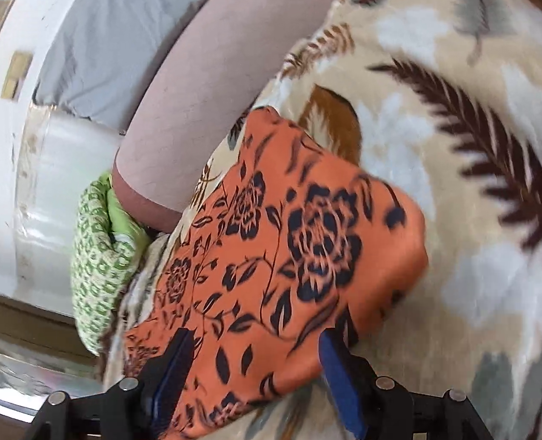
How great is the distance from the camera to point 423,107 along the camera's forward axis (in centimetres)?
16.2

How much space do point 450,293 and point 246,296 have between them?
0.15 m

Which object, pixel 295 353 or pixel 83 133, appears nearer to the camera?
pixel 295 353

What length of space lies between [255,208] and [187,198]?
0.34 m

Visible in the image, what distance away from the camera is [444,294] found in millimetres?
111

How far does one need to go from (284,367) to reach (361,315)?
2.42 inches

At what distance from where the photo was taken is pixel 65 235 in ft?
2.63

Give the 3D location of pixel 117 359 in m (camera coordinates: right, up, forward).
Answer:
(-0.394, -0.346, 0.516)

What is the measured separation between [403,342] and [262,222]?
0.489ft

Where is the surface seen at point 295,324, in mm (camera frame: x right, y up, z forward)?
(16, -64, 153)

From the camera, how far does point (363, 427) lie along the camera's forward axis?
0.181 feet

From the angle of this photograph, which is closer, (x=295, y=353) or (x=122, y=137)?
(x=295, y=353)

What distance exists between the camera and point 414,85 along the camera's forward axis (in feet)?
0.57

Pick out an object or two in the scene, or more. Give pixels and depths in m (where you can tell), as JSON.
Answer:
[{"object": "green-and-white patterned pillow", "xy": [100, 260], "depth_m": 0.504}, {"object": "grey sheet", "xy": [121, 39]}, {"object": "cream leaf-pattern blanket", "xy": [483, 260]}]

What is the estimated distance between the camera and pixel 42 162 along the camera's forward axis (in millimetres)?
618

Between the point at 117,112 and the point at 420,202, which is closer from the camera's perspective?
the point at 420,202

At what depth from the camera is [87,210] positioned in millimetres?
595

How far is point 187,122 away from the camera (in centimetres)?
46.7
